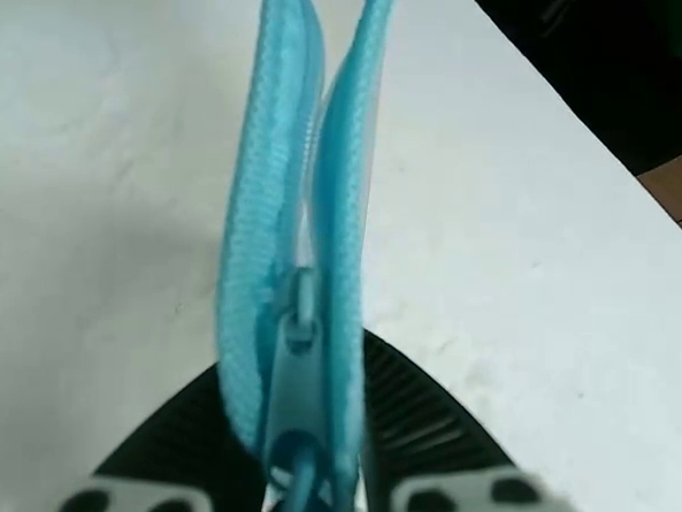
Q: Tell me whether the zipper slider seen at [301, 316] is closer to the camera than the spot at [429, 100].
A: yes
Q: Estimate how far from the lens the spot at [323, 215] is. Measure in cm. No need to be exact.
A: Approximately 12 cm.
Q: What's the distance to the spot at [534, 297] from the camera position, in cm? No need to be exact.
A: Roughly 33 cm from the viewpoint.
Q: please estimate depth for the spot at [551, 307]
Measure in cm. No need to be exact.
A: 33 cm or so.
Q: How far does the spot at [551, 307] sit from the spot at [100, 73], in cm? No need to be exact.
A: Straight line: 30 cm.
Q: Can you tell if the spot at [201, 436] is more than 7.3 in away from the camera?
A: no
